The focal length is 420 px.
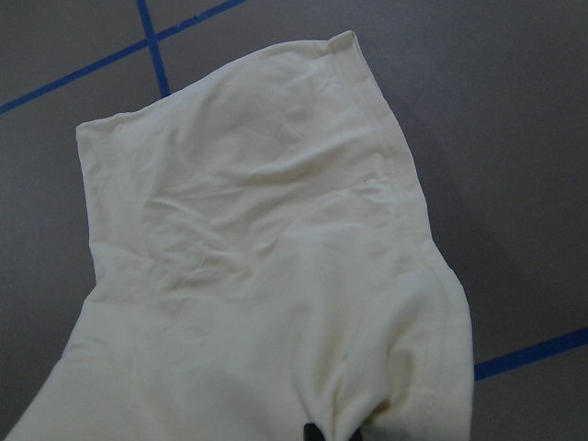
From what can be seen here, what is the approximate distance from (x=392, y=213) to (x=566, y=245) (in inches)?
4.96

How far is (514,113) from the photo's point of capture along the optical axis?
342 mm

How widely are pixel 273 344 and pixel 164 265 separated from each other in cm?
12.4

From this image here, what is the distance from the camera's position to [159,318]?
1.128 feet

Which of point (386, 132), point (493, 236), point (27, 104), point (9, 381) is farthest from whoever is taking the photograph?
point (27, 104)

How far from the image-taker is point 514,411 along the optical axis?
0.944 feet

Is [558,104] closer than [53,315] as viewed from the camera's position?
Yes

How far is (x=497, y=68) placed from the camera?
354 mm

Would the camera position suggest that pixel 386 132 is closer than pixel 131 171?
Yes

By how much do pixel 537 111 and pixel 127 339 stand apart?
37.6cm

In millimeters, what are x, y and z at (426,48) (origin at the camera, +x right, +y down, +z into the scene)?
(116, -151, 374)

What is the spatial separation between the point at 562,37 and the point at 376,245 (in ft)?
0.78

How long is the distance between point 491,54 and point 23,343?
48.5 cm

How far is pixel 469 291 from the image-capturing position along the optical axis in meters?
0.32

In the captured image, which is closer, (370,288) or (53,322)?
(370,288)

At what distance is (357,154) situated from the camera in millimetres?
353

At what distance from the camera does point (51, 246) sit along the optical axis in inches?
15.93

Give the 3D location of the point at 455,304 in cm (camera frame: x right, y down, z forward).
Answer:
(9.7, 5.2, 25.8)

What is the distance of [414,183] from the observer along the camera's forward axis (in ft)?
1.08

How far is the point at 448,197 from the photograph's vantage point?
0.34 m

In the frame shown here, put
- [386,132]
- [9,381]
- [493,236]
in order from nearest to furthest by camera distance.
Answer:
[493,236] → [386,132] → [9,381]

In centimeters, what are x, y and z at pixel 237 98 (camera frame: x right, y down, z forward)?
(-5.2, -10.9, 38.3)

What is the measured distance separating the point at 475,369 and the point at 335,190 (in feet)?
0.55
